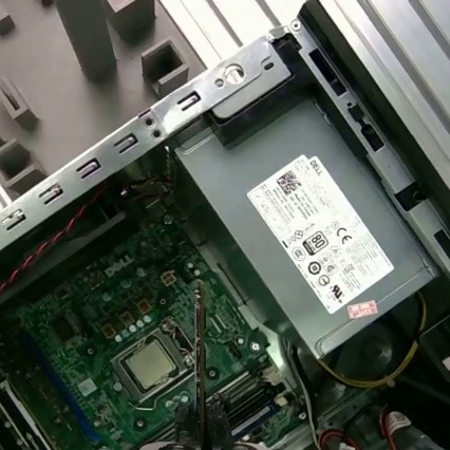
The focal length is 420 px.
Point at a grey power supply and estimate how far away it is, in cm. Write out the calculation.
Pixel: (313, 238)
Opposite edges: (244, 139), (366, 325)
Apparent span = √((366 - 244)² + (325 - 139)²) = 222 px
Real span ≈ 11.7 cm
Depth = focal length · real span / apparent span = 420 · 11.7 / 222 = 22.1 cm
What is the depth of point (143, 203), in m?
0.327
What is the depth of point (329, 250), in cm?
21.9
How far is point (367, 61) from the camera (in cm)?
20.3
